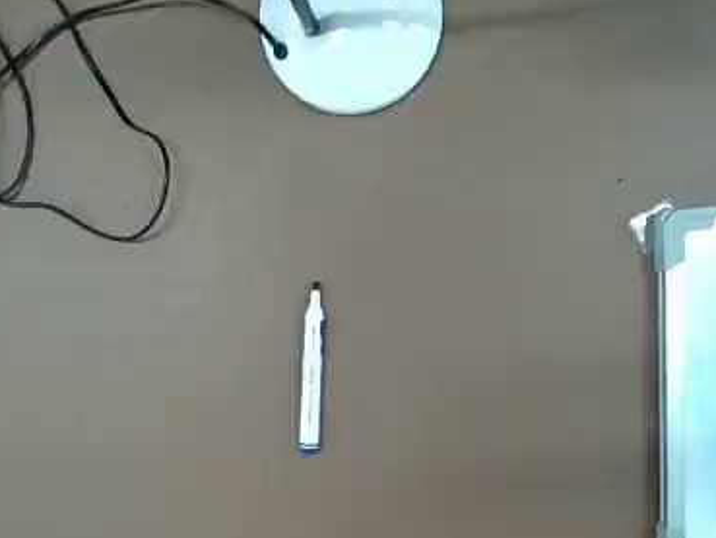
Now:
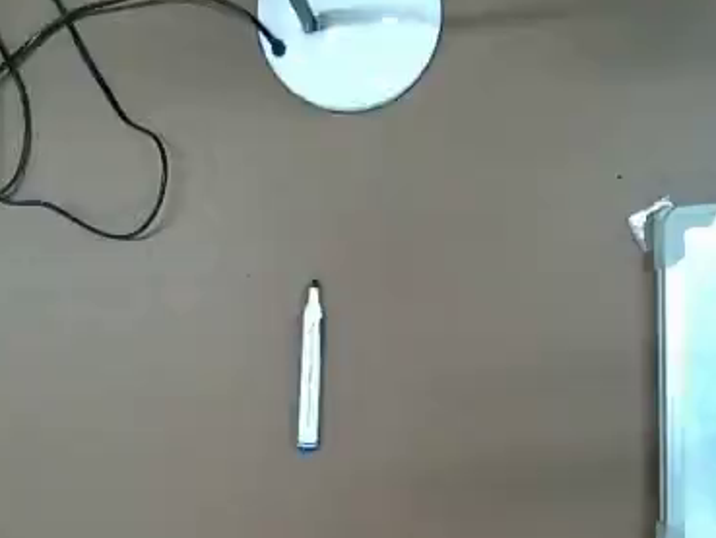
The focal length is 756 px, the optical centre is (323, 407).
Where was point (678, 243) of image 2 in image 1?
[678, 246]
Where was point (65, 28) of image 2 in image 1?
[67, 31]
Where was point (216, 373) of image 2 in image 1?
[218, 375]
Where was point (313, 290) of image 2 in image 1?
[314, 292]
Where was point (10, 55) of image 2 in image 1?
[13, 57]
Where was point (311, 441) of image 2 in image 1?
[312, 443]
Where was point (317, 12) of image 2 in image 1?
[319, 15]
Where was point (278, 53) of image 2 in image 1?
[280, 56]
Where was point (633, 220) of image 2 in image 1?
[633, 223]
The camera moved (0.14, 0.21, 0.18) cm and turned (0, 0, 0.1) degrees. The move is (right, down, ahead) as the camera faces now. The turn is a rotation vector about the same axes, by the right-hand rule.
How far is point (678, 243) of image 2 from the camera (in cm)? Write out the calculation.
Match in image 1: (678, 246)
Lens distortion: small
Without the rotation = (678, 246) rotated by (0, 0, -0.1) degrees = (678, 245)
Shift in y = 245 - 243 = 2 px, too small to triangulate
Depth by eye ≈ 57.4 cm
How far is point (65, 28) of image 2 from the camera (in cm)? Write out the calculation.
Match in image 1: (67, 31)
Lens distortion: small
Without the rotation = (67, 31) rotated by (0, 0, -0.1) degrees = (66, 31)
Shift in y = 31 - 28 = 3 px, too small to triangulate
Depth by eye ≈ 58.6 cm
